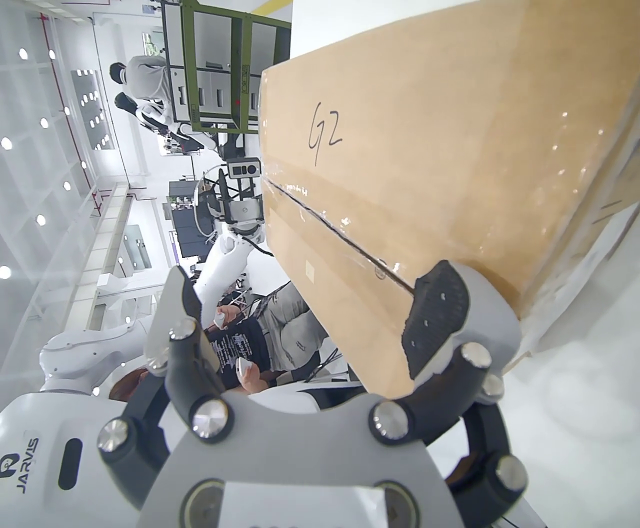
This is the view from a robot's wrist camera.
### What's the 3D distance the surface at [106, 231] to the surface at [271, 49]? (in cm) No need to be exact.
About 591 cm apart.

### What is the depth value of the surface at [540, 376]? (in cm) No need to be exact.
21 cm from the camera.

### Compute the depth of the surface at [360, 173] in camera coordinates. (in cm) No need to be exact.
Estimated at 14 cm.

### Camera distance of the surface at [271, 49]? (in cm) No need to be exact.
Around 154 cm.

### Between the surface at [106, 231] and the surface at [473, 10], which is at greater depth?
The surface at [106, 231], I'd say.

